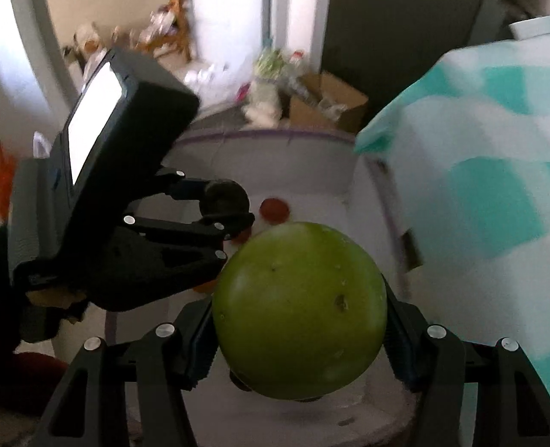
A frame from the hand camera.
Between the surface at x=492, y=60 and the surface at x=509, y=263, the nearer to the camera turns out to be the surface at x=509, y=263.
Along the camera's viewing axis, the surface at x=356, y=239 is 32.2 centimeters out.
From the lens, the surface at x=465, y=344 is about 6.6 centimeters away.
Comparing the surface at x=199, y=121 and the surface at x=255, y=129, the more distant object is the surface at x=199, y=121.
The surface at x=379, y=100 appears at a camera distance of 81.6 centimeters.
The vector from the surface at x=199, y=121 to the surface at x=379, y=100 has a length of 79.9 centimeters.
